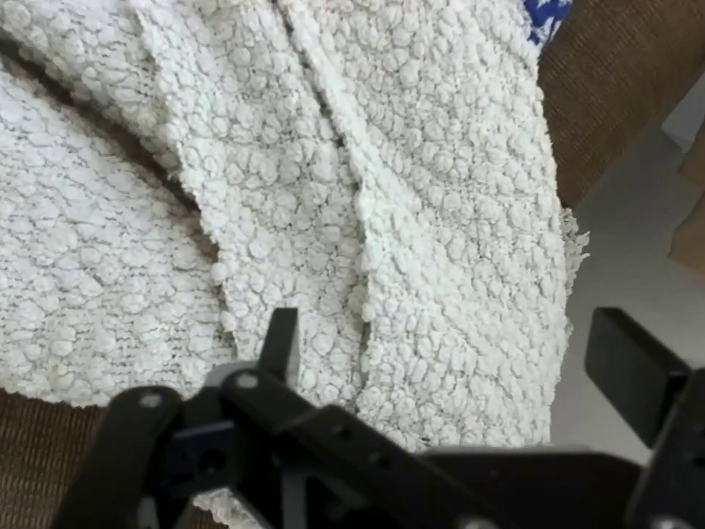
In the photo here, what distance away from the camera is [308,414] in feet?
0.316

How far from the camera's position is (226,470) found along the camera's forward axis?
115 mm

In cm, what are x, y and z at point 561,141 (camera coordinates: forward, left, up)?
(47.2, -18.0, 10.6)

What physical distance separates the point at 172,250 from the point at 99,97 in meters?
0.086

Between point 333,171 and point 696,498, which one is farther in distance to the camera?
point 333,171

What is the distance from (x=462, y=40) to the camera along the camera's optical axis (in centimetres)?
27.1

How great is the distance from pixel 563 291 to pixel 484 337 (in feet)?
0.236

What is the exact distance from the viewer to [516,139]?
11.17 inches

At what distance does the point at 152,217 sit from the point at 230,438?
16.7 cm

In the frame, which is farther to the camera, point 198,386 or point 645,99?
point 645,99

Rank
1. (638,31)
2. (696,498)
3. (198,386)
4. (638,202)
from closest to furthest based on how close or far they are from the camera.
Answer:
(696,498)
(198,386)
(638,31)
(638,202)

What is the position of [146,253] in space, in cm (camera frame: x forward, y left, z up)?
(24.0, 9.3, 0.5)

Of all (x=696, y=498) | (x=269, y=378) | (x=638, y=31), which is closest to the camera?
(x=696, y=498)

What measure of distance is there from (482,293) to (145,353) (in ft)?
0.544

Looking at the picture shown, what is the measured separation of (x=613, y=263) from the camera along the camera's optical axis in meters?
0.721

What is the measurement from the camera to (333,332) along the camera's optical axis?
9.52 inches

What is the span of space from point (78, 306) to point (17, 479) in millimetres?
194

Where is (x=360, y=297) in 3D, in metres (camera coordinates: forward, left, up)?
(0.244, -0.004, -0.015)

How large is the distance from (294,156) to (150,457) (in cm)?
17.2

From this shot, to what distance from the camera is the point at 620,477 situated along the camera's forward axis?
90 mm

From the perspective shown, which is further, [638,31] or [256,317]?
[638,31]

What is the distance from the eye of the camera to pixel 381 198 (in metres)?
0.241

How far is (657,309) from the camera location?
0.678 meters
